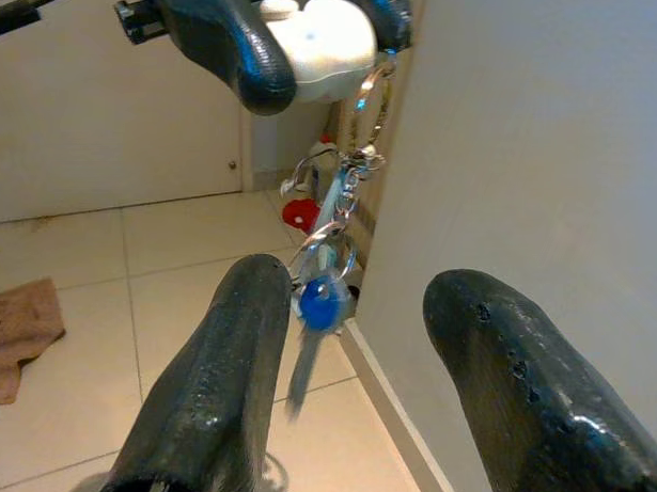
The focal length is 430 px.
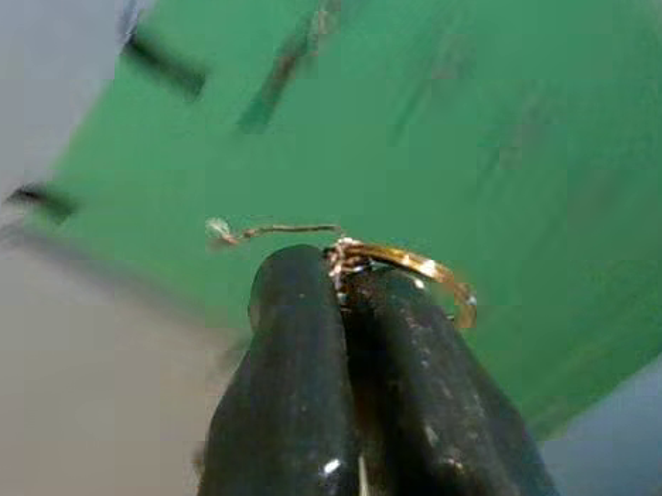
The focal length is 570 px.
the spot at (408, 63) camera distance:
40.5 centimetres
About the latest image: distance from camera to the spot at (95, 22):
37.2 centimetres
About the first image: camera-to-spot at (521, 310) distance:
7.4 centimetres
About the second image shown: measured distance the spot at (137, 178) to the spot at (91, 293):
12.8 centimetres
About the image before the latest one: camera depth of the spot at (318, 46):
11.6 centimetres
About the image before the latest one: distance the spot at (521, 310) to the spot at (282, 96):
7.6 centimetres
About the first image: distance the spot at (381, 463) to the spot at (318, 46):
100.0 centimetres
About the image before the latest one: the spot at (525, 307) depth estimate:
7.5 centimetres
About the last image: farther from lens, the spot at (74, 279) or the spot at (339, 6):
the spot at (74, 279)
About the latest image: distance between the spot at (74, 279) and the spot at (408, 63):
33.0 centimetres
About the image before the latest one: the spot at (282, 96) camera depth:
11.0 centimetres
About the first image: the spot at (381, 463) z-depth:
95.1 centimetres
